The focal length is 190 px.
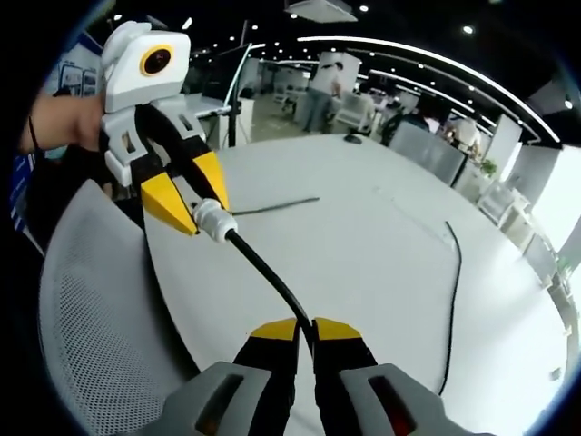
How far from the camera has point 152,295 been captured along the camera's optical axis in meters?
0.22

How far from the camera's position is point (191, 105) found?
527 mm

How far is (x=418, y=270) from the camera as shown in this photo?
1.095 feet

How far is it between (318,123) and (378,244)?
3570 mm

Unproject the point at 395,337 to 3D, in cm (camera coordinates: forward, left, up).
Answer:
(22.6, -14.4, -16.6)

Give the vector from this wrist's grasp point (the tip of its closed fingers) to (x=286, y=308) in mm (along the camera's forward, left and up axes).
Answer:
(121, 21, -51)

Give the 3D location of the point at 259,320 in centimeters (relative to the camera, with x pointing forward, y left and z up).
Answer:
(22.7, 5.2, -12.3)

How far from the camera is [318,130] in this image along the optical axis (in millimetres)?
3435

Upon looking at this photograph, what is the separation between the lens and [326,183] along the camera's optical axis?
523mm

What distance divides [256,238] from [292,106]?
15.324ft

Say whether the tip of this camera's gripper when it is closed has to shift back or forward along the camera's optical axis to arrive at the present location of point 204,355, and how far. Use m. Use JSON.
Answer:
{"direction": "forward", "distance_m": 0.049}

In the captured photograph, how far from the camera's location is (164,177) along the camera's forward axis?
109 mm

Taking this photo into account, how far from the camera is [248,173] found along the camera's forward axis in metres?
0.50

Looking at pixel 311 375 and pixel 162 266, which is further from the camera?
pixel 162 266

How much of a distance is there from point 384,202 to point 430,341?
386 mm

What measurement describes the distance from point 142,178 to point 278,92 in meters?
5.29

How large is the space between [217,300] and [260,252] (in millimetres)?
108

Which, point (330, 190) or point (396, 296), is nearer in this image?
point (396, 296)

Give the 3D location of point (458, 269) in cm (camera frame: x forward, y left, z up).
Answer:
(35.1, -40.2, -10.8)

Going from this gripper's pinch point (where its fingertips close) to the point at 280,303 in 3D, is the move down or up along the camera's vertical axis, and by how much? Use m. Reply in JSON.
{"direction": "down", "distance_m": 0.046}

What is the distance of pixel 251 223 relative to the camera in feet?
1.17

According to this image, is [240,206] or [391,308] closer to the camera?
[391,308]

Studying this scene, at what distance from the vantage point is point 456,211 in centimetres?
59.4

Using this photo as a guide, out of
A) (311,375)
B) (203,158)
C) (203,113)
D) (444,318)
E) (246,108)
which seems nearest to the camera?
(203,158)

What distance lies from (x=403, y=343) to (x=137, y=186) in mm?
359

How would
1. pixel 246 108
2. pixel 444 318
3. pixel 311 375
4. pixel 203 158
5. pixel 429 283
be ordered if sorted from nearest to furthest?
1. pixel 203 158
2. pixel 311 375
3. pixel 444 318
4. pixel 429 283
5. pixel 246 108

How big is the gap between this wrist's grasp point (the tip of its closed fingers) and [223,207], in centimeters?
9.6
